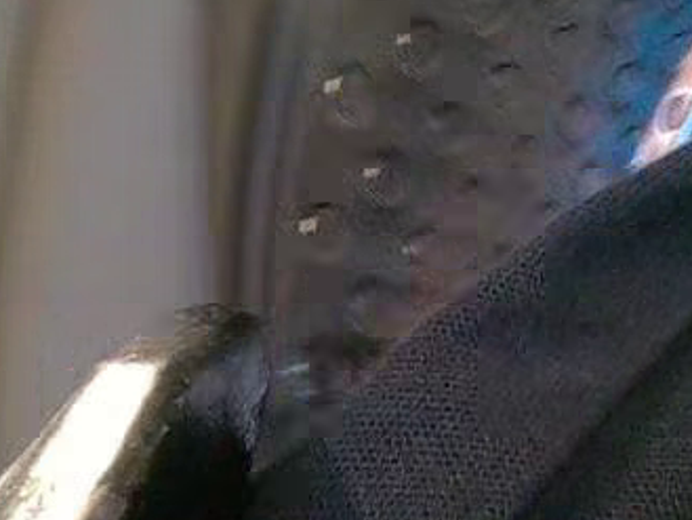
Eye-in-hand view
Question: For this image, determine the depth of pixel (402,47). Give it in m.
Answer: 0.32 metres.

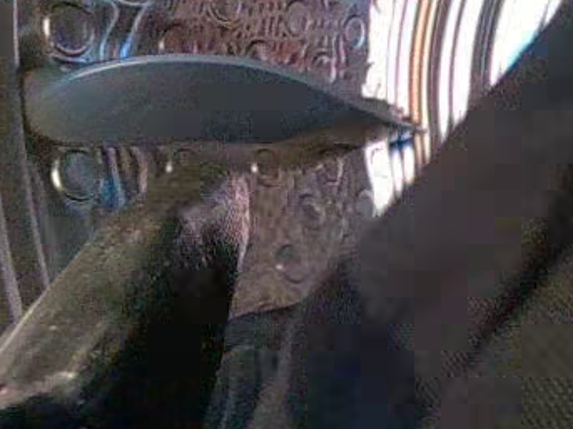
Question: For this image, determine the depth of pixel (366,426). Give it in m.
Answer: 0.09 metres.

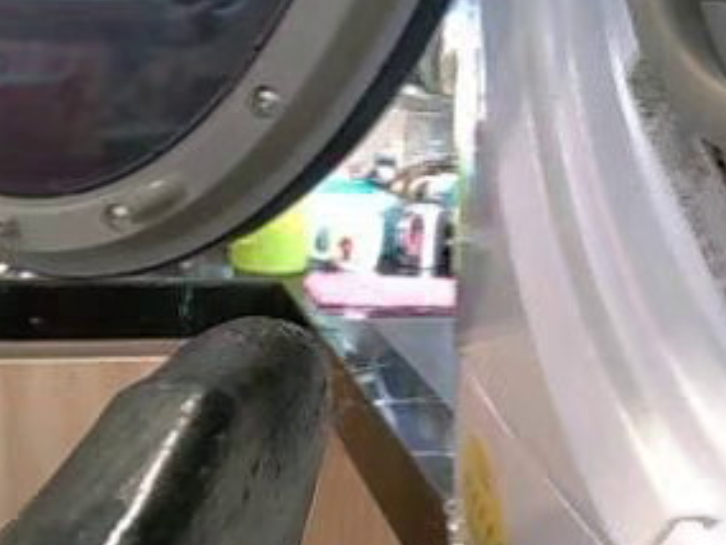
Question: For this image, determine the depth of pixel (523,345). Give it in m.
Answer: 0.30 metres.

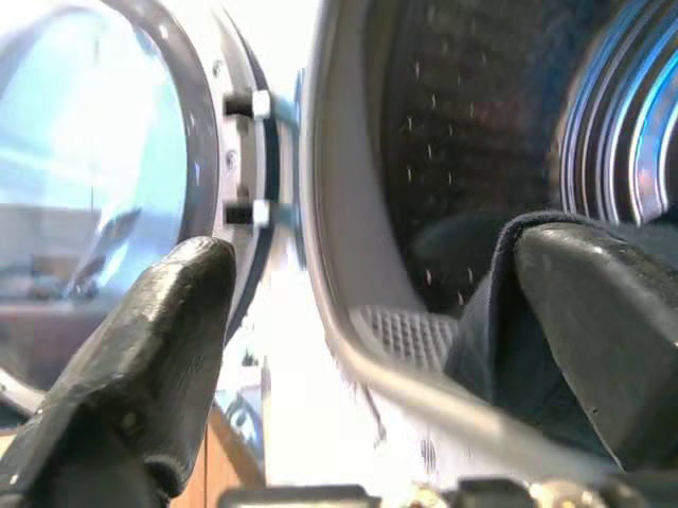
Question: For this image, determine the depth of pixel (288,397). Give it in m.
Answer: 0.31 metres.

